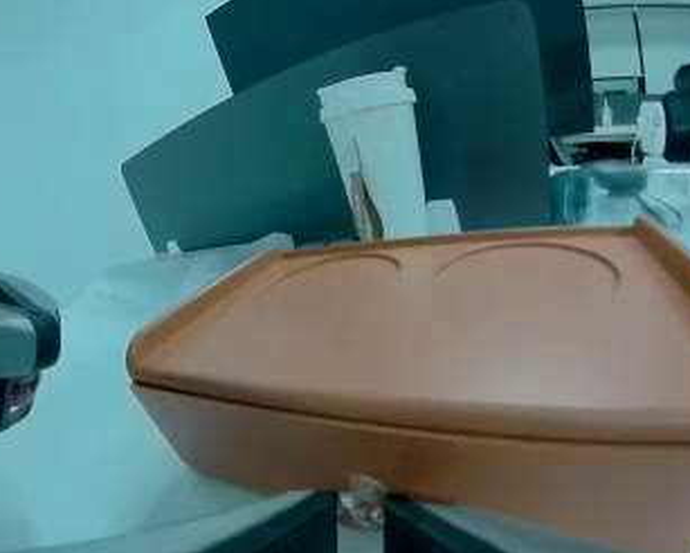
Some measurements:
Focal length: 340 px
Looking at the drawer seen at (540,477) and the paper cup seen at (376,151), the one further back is the paper cup.
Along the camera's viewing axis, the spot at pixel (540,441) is 7.2 cm out.
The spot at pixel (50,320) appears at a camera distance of 11.8 cm.
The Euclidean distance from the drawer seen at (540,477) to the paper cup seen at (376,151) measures 26.9 cm.
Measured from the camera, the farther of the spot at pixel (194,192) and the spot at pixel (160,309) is the spot at pixel (194,192).
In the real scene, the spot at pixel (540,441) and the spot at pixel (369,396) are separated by 4.9 cm, point to point.
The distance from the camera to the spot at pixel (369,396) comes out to 9.5 cm.
